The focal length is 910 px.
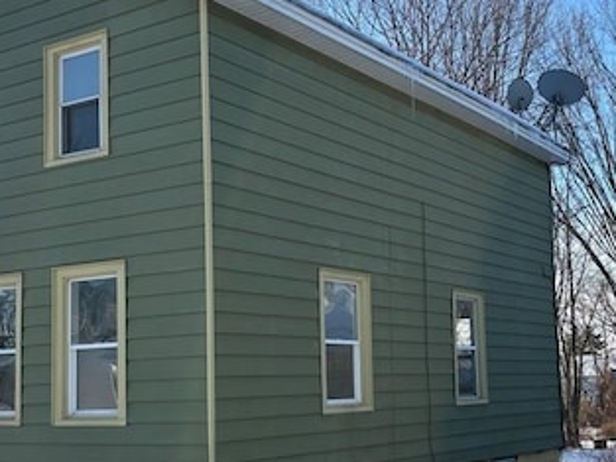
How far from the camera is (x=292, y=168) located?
905 cm

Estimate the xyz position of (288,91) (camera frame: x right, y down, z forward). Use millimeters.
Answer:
(-185, -1362, 9156)

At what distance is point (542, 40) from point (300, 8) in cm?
1949

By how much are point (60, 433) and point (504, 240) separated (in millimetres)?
6906

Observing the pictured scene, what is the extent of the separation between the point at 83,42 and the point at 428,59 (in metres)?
17.7

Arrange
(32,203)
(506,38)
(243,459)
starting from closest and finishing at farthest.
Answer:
(243,459) < (32,203) < (506,38)

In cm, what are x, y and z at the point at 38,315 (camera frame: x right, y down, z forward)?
(-263, 84, 901)

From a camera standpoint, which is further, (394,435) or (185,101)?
(394,435)

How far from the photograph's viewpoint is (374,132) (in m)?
10.5

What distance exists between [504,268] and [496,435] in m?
2.38

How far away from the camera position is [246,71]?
8.66m

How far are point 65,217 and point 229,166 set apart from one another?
184cm

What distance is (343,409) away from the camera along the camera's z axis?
924cm

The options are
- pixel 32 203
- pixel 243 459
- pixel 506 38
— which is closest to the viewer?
pixel 243 459

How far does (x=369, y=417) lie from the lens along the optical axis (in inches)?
377

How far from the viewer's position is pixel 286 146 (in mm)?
9012

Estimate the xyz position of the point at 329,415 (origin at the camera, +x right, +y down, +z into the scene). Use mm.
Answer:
(218, 1859, 9033)

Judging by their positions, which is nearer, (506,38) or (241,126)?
(241,126)

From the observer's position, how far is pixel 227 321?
25.9 ft

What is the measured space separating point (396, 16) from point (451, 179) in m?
15.2

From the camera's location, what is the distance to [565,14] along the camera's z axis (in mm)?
27715

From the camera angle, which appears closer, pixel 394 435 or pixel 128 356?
pixel 128 356

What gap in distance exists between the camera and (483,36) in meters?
25.9
